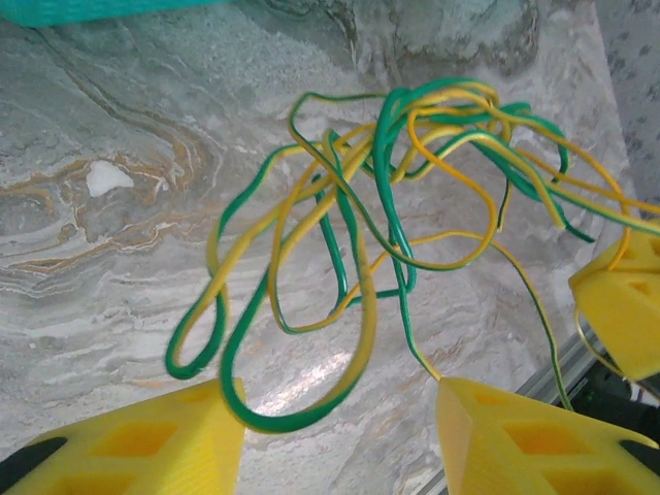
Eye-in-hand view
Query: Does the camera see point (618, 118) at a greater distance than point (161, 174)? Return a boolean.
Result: true
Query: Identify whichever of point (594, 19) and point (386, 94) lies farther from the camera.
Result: point (594, 19)
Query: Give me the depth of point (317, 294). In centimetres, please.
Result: 27.5cm
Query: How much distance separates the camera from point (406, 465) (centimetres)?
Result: 31.1cm
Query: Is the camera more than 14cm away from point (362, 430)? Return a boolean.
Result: true
